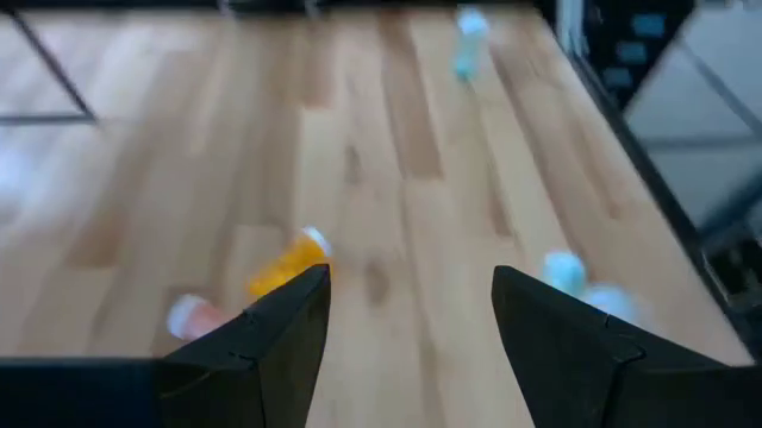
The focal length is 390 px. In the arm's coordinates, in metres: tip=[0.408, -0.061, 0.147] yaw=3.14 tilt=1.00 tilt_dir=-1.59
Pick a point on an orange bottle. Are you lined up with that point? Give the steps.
Orange bottle: at (307, 253)
Spot straight below the gripper: (395, 407)
Gap right in the picture ≈ -0.062 m
Gap up in the picture ≈ 0.096 m
Picture right, in the arm's axes = (cos(yaw), sin(yaw)) = (cos(3.14), sin(3.14)) = (-1.000, 0.002)
Picture up, in the arm's axes = (-sin(yaw), cos(yaw)) = (-0.002, -1.000)
Move = gap right × picture right + gap up × picture up = -0.062 × (-1.000, 0.002) + 0.096 × (-0.002, -1.000) = (0.062, -0.096) m
Goal = tip + move = (0.408, -0.061) + (0.062, -0.096) = (0.470, -0.157) m
Distance to move = √(0.062² + (-0.096)²) = 0.114 m
Lined up (within 0.02 m)? 0.114 ≥ 0.02, so no
